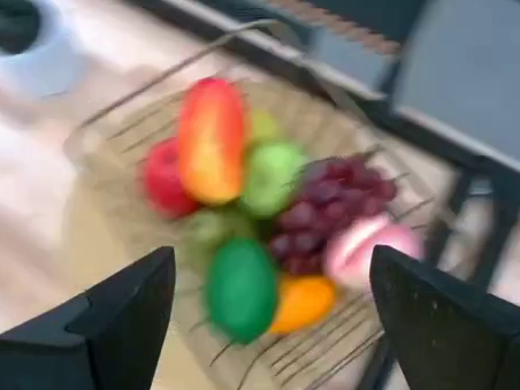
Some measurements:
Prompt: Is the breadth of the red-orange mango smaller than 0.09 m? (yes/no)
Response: yes

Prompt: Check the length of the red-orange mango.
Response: around 0.115 m

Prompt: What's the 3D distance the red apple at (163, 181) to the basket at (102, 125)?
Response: around 0.158 m

